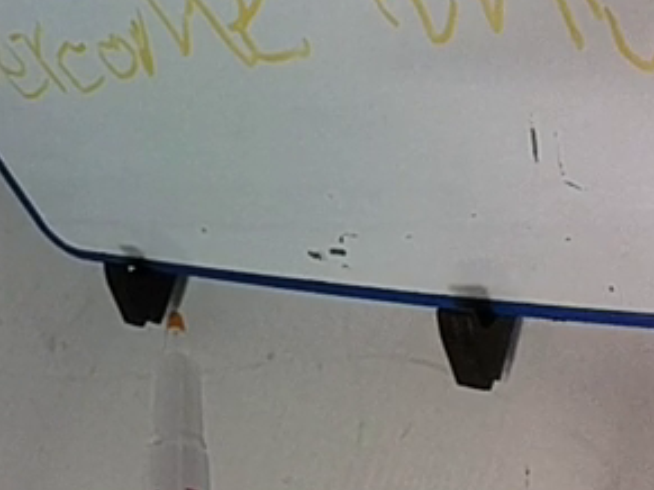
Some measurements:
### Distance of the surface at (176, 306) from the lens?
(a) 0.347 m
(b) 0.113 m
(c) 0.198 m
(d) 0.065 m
(a) 0.347 m

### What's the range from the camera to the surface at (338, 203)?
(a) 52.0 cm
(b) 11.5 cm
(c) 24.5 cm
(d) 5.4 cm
(c) 24.5 cm

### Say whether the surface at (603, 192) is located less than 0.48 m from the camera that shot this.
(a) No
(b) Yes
(b) Yes

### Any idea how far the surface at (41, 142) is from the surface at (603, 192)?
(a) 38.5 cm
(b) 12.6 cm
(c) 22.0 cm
(c) 22.0 cm

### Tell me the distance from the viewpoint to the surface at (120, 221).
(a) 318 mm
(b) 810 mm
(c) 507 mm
(a) 318 mm

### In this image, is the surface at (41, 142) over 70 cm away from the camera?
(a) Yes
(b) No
(b) No

